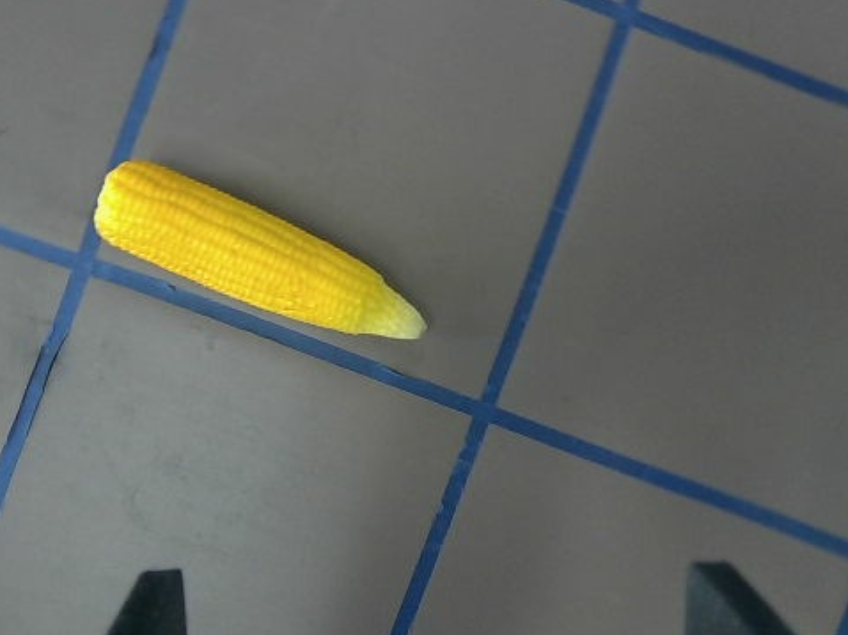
Measured from the fingertips in the gripper frame, the corn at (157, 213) lies 4.7 inches to the left, 2.7 inches up and 10.4 inches forward.
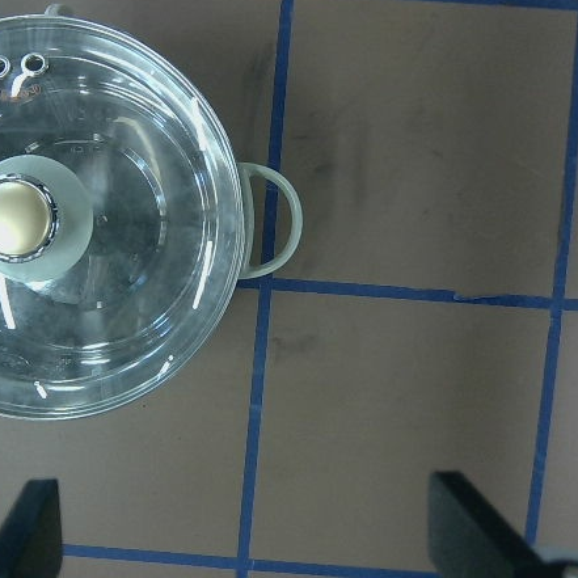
Measured from the fingertips in the gripper frame, the lid lies 3.5 inches to the left, 2.6 inches up and 5.9 inches forward.
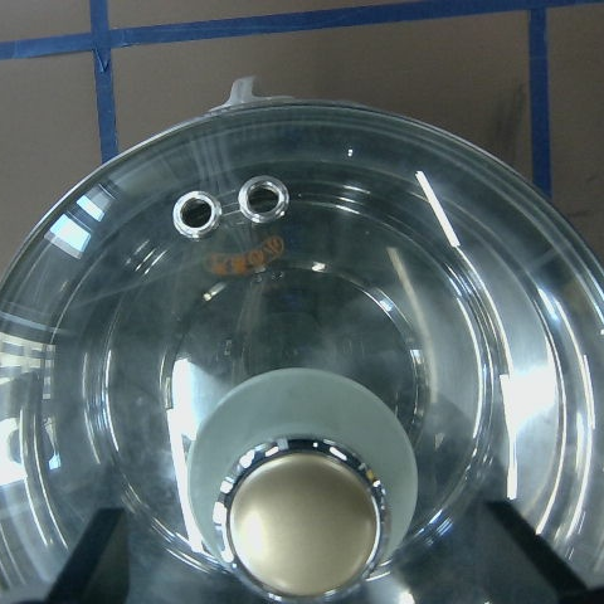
Measured from the fingertips in the gripper frame, the lid at (473, 330) lies 3.3 inches to the right, 1.5 inches up and 3.9 inches forward.
